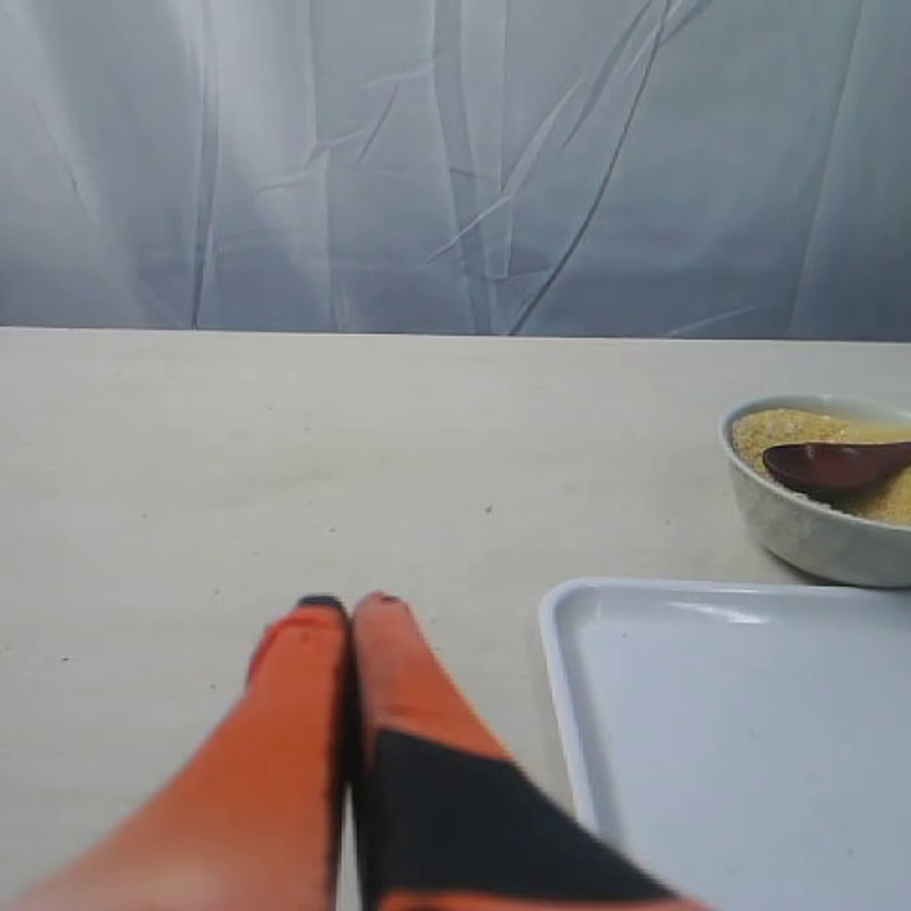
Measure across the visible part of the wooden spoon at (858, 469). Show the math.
True size ≈ 2.6 cm
Endpoints: (857, 445), (861, 496)
Size in the image = √((861 - 857)² + (496 - 445)²) = 51 px
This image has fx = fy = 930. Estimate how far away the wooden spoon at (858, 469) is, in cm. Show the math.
Depth = focal length × true size / size in the image = 930 × 2.6 / 51 = 47.4 cm
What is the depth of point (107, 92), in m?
0.77
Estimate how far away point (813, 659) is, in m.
0.41
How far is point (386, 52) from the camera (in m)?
0.74
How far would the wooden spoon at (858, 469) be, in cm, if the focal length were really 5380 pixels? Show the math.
Depth = focal length × true size / size in the image = 5380 × 2.6 / 51 = 274.3 cm
